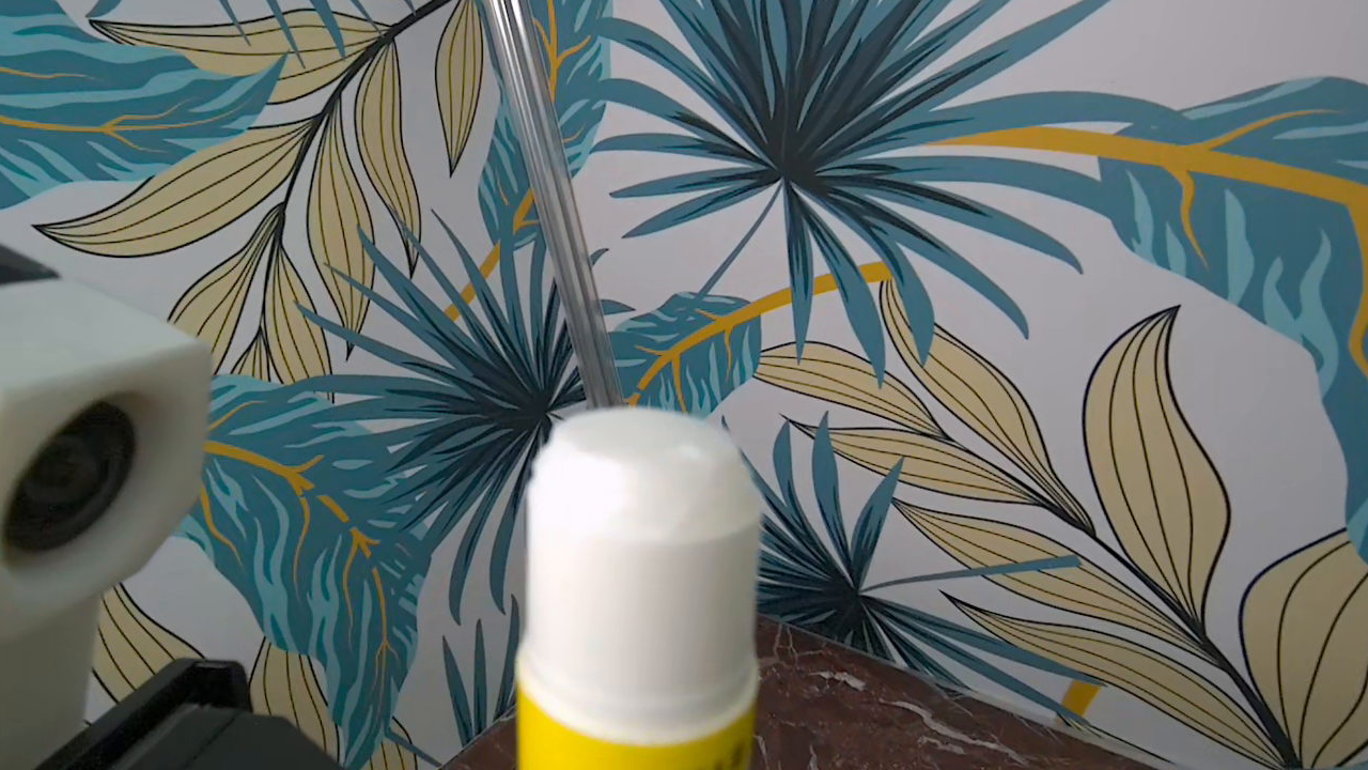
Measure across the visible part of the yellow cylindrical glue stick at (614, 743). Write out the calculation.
Real size ≈ 2.3 cm
Opposite edges: (518, 741), (749, 747)
Size in pixels = √((749 − 518)² + (747 − 741)²) = 231 px
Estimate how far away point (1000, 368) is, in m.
0.568
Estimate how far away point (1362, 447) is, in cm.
43.2
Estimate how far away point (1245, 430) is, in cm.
47.0
